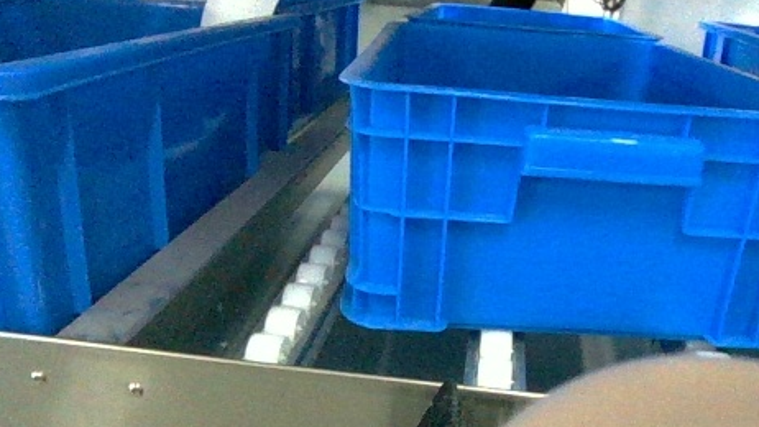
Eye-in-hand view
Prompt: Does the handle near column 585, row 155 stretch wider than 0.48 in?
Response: Yes

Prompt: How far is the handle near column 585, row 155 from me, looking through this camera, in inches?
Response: Roughly 15.1 in

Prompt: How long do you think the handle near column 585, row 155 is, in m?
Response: Roughly 0.102 m

